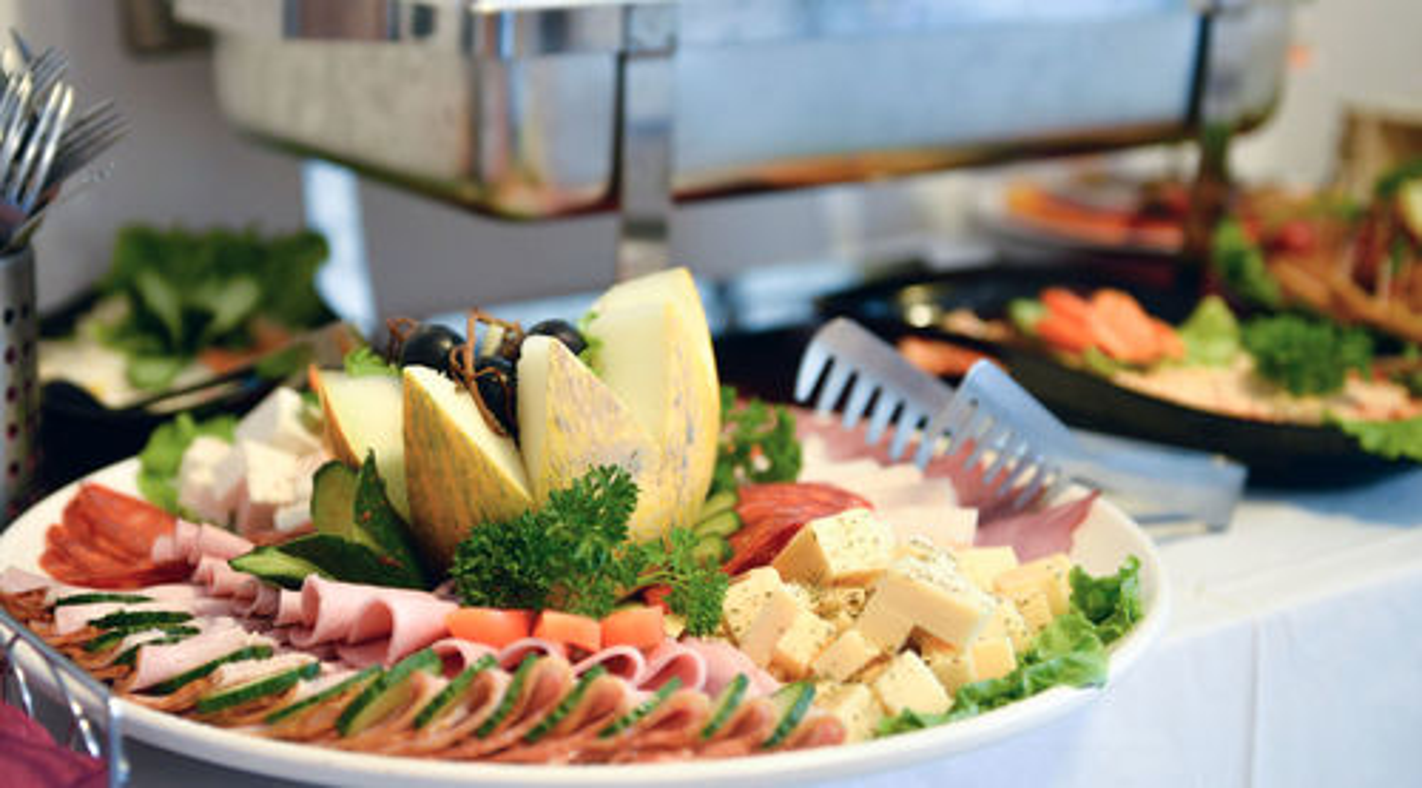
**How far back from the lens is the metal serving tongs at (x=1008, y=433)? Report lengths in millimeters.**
approx. 910 millimeters

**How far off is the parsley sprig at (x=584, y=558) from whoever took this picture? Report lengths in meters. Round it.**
approx. 0.75 meters

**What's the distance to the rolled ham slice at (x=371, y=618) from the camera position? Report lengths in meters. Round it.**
approx. 0.74 meters

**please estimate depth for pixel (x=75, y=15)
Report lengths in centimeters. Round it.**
approx. 122 centimeters

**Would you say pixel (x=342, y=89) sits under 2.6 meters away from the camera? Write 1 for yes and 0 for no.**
1

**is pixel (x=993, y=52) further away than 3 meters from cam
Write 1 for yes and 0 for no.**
0

